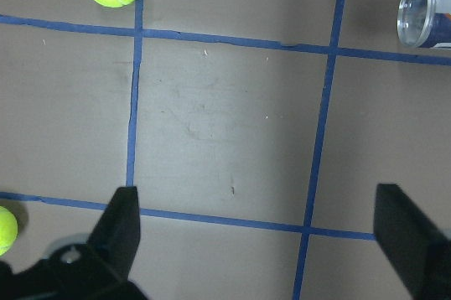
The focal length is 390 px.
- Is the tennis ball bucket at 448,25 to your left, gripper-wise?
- no
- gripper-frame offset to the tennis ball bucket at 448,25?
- 20.3 centimetres right, 6.1 centimetres up, 25.6 centimetres forward
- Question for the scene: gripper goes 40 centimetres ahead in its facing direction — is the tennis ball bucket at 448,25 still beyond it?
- no
